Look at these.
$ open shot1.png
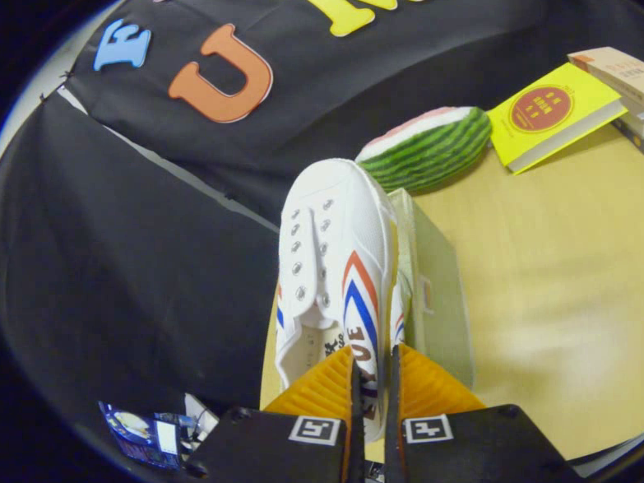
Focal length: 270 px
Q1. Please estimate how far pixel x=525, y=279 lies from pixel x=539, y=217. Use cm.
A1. Roughly 6.4 centimetres.

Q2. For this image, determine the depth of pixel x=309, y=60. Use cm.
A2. I'd say 41.5 centimetres.

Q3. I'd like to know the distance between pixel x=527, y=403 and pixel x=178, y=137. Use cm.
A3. Straight line: 93.6 centimetres.

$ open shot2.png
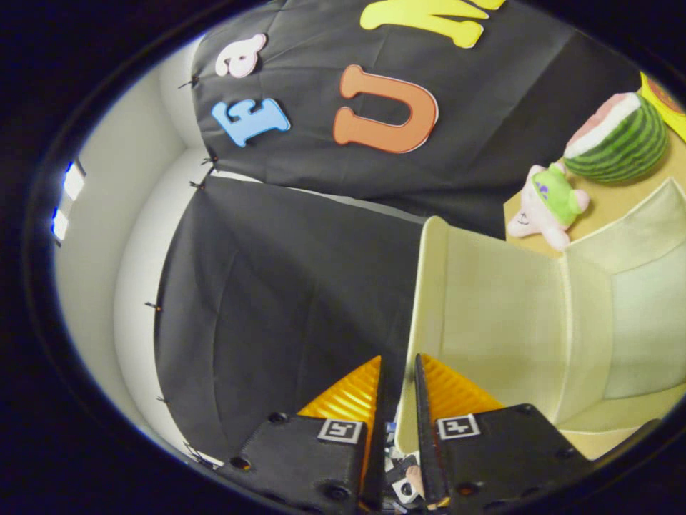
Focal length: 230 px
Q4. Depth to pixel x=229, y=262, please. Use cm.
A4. Its depth is about 77.0 centimetres.

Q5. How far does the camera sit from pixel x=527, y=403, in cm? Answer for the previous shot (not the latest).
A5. It's 9.6 centimetres away.

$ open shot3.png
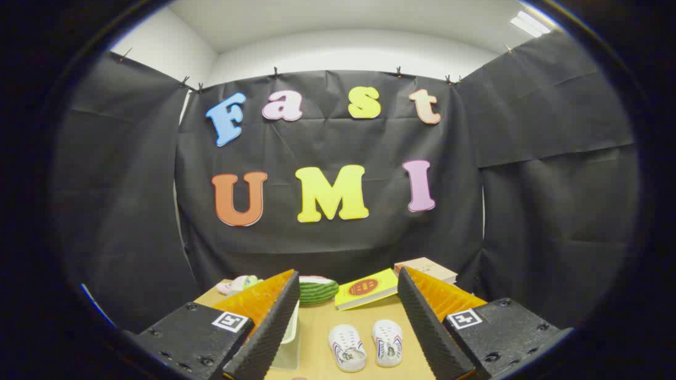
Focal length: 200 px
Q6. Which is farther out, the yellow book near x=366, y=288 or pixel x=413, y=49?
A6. Pixel x=413, y=49, it's more distant.

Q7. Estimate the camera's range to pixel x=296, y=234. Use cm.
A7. Around 92.7 centimetres.

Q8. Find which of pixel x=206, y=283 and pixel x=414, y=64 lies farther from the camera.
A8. Pixel x=414, y=64 is deeper.

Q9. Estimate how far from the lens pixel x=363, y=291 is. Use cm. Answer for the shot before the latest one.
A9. Pixel x=363, y=291 sits about 75.9 centimetres away.

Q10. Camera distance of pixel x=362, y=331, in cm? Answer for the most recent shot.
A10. The camera is 50.4 centimetres from pixel x=362, y=331.

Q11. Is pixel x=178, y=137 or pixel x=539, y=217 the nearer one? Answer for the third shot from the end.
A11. Pixel x=539, y=217, by the look of it.

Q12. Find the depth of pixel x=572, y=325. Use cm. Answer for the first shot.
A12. Close to 10.3 centimetres.

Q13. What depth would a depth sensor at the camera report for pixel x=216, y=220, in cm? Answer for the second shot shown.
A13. The camera is 83.0 centimetres from pixel x=216, y=220.

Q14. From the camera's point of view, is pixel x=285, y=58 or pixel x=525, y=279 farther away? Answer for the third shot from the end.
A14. Pixel x=285, y=58 is further.

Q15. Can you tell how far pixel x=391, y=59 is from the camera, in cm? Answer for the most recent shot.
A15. Depth: 105.1 centimetres.

